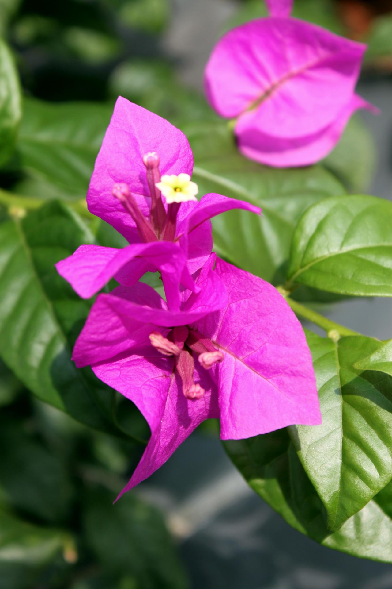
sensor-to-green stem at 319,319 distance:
17.8 cm
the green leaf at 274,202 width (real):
4.1 cm
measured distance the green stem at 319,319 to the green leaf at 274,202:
5.8 cm
